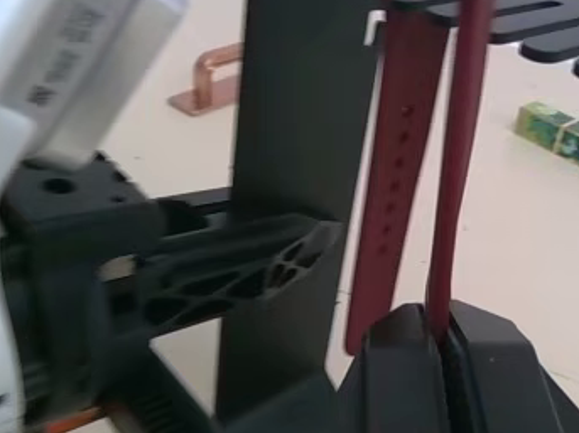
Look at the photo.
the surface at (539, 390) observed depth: 0.067 m
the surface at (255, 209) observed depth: 0.179 m
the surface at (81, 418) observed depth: 0.149 m
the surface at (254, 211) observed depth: 0.178 m
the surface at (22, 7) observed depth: 0.091 m
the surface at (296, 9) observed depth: 0.153 m
